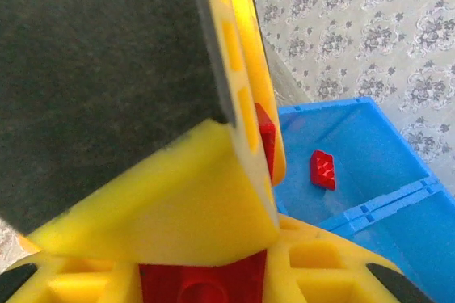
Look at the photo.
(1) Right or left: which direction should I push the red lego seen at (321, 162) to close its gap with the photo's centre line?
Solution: left
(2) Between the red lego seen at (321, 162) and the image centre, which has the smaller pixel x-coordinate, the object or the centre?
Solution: the centre
